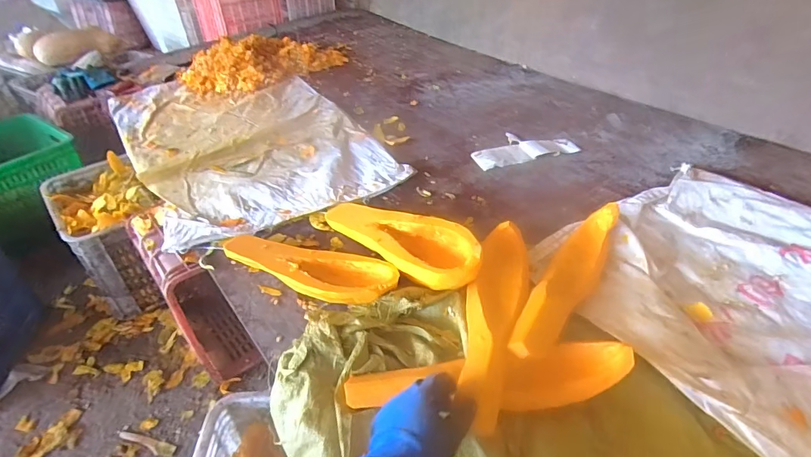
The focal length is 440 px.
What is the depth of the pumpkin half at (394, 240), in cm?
81.0
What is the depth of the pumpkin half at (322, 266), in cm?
78.1
